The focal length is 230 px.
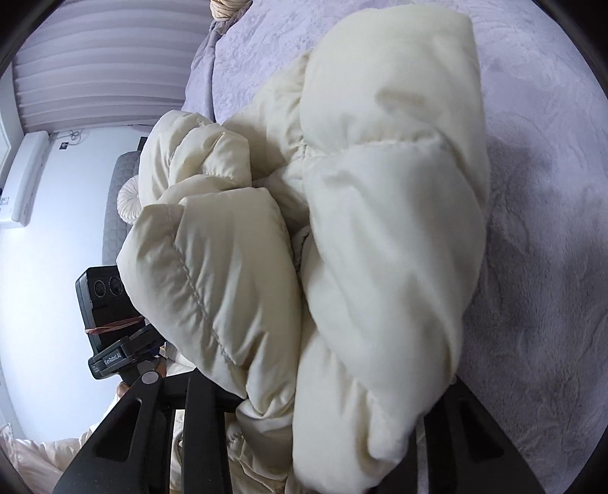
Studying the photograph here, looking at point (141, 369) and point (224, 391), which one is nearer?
point (224, 391)

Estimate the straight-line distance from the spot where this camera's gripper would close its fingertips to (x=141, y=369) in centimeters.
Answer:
19.6

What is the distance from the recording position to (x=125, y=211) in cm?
123.5

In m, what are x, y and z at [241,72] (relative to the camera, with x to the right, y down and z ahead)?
(-0.109, -0.363, 0.336)

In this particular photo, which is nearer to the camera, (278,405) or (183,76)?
(278,405)

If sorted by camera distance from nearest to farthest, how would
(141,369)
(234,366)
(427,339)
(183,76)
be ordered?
(427,339) < (234,366) < (141,369) < (183,76)

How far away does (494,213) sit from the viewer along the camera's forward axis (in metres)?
0.08

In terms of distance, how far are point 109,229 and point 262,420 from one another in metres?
1.83

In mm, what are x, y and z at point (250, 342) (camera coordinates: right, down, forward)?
(-15, 26, 69)

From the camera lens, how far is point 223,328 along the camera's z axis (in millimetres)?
67

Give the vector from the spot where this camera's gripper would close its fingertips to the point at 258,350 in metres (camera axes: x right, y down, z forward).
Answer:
(-0.014, -0.008, -0.059)

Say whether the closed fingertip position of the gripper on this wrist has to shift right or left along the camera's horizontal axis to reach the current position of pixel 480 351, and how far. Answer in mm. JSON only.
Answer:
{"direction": "right", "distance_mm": 87}

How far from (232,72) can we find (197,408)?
578 mm

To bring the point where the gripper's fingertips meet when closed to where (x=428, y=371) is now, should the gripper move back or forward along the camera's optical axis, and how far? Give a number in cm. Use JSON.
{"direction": "back", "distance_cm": 8.1}

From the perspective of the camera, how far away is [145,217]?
6.1cm

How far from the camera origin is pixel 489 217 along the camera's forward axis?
0.08 m

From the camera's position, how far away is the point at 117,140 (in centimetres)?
154.2

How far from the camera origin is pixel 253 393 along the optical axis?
6.7cm

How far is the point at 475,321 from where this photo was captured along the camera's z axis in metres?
0.09

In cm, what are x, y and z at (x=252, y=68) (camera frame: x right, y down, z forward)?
(-7.4, -31.4, 28.5)

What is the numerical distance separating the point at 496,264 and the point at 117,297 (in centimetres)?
33.3

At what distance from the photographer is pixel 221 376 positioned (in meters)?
0.07

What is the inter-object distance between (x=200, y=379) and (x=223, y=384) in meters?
0.01

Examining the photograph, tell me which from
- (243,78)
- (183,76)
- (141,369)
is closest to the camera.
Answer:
(141,369)

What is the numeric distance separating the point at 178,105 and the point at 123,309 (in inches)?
86.95

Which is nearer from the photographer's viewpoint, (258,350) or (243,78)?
(258,350)

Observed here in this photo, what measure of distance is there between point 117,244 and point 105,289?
4.922 feet
